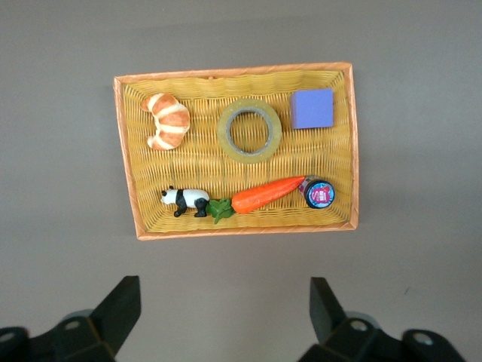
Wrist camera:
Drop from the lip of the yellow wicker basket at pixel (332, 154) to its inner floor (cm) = 6.4 cm
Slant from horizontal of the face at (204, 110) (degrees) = 3 deg
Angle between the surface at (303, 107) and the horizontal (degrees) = 2 deg
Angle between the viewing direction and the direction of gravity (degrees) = 8 deg
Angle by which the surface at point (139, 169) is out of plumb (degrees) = 23 deg
